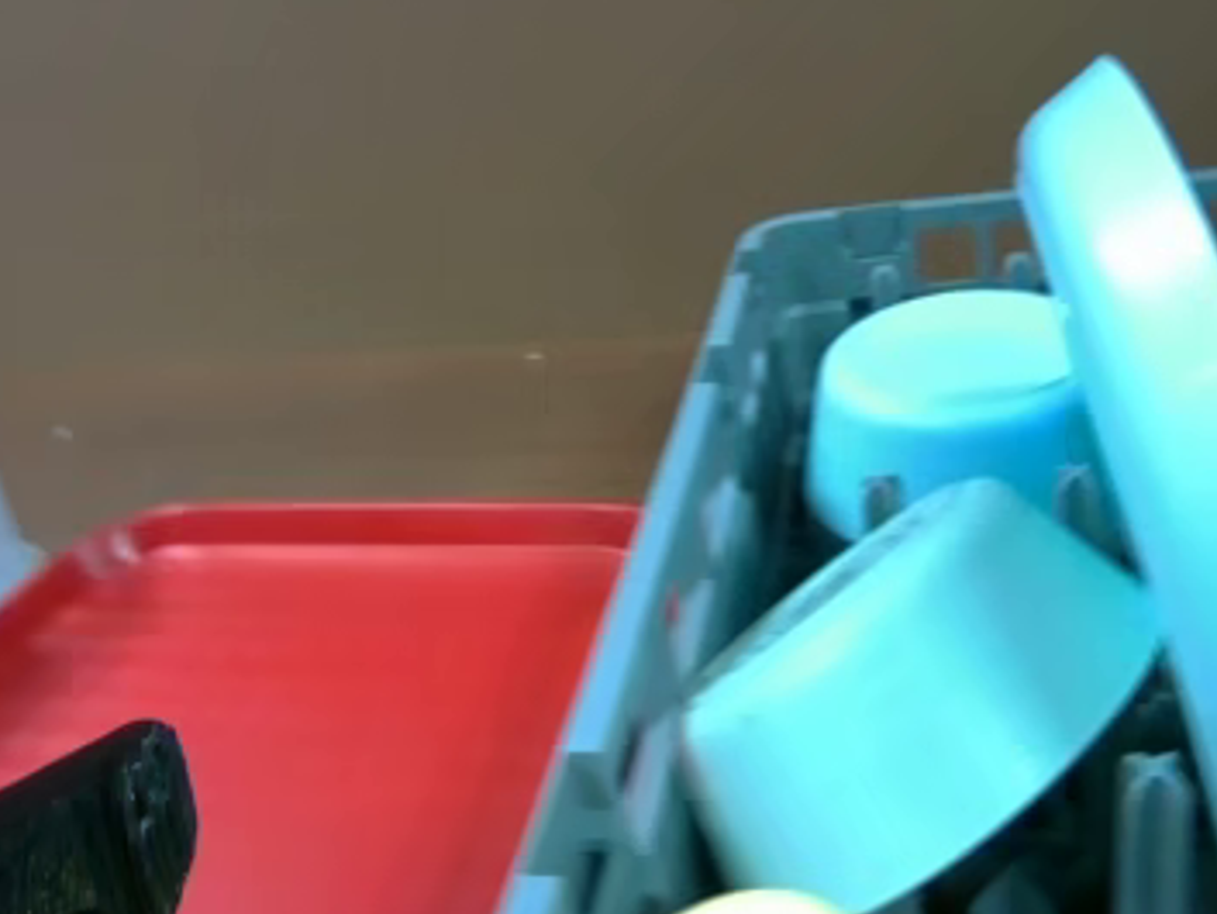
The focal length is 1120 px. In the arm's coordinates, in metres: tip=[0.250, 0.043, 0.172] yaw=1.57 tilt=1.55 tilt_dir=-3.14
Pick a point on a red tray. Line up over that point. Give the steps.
Red tray: pixel (346, 643)
Going straight down, the gripper lands: below the picture
Error right in the picture ~ -0.177 m
Error up in the picture ~ 0.269 m
Picture right, in the arm's axes = (cos(yaw), sin(yaw)) = (cos(1.57), sin(1.57)) = (0.001, 1.000)
Picture up, in the arm's axes = (-sin(yaw), cos(yaw)) = (-1.000, 0.001)
Move = error right * picture right + error up * picture up = -0.177 * (0.001, 1.000) + 0.269 * (-1.000, 0.001) = (-0.269, -0.177) m
Goal = tip + move = (0.250, 0.043) + (-0.269, -0.177) = (-0.019, -0.134) m
Distance to move = sqrt((-0.269)**2 + (-0.177)**2) = 0.322 m
Lined up already (within 0.02 m)? 0.322 >= 0.02, so no
